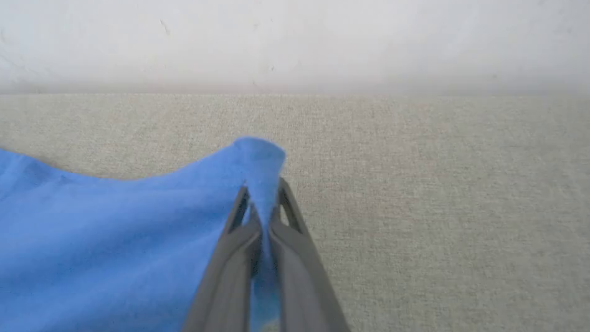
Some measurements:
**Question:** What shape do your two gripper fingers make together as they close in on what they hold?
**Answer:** An upward-pointing wedge

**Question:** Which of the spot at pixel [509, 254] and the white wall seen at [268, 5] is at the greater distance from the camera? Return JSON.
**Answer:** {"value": "white wall seen at [268, 5]"}

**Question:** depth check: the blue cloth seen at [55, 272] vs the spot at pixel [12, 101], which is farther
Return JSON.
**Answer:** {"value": "spot at pixel [12, 101]"}

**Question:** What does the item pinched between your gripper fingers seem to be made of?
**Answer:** Soft fabric

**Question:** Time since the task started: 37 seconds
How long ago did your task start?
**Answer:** Your task started 37 seconds ago.

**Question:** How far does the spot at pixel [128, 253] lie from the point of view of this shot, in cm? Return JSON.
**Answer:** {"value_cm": 18.8}

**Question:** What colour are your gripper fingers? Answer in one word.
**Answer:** Grey

